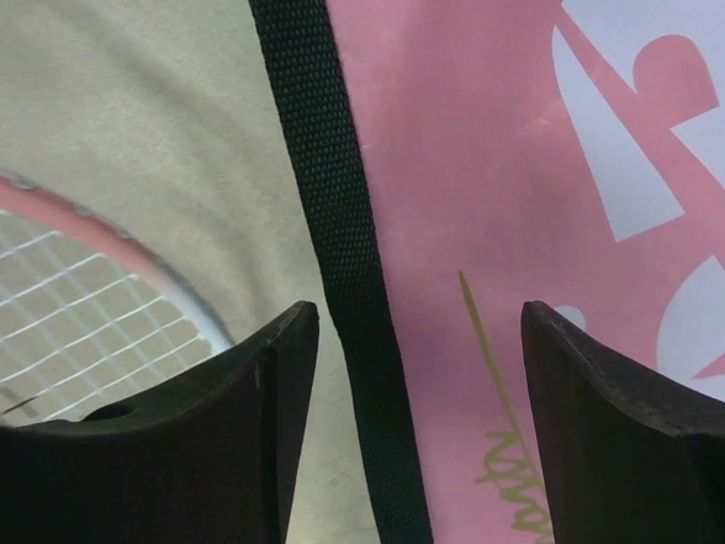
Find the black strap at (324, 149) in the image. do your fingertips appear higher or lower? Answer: lower
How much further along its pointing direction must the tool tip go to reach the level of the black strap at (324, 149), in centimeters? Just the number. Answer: 3.4
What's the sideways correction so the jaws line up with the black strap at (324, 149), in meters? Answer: 0.026 left
